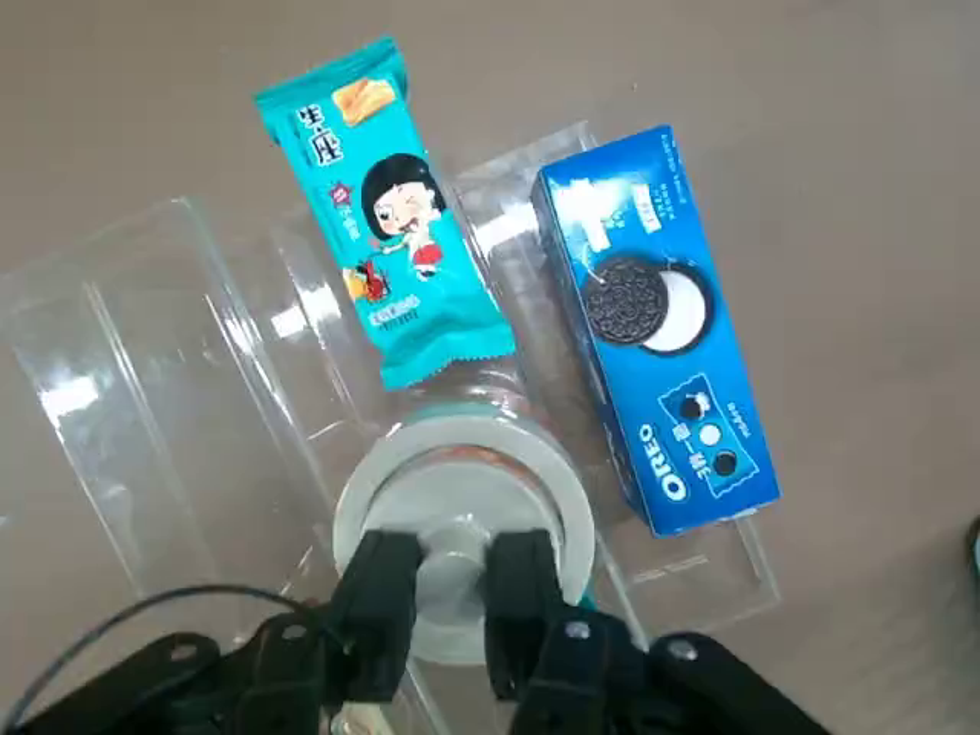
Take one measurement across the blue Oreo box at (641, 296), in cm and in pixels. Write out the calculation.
Real size ≈ 17.5 cm
Opposite edges: (596, 148), (711, 521)
Size in the image = √((711 - 596)² + (521 - 148)²) = 390 px
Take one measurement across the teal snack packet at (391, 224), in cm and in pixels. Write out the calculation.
Real size ≈ 11.7 cm
Opposite edges: (323, 68), (451, 360)
Size in the image = √((451 - 323)² + (360 - 68)²) = 319 px
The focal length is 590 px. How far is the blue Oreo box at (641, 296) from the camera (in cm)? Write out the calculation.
Depth = focal length × real size / size in the image = 590 × 17.5 / 390 = 26.5 cm
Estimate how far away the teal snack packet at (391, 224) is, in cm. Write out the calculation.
Depth = focal length × real size / size in the image = 590 × 11.7 / 319 = 21.6 cm
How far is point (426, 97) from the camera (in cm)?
33.2
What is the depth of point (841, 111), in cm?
33.7
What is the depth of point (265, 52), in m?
0.328
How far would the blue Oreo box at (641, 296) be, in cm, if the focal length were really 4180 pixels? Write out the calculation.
Depth = focal length × real size / size in the image = 4180 × 17.5 / 390 = 187.6 cm
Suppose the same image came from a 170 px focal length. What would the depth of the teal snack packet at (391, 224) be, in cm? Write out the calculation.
Depth = focal length × real size / size in the image = 170 × 11.7 / 319 = 6.2 cm
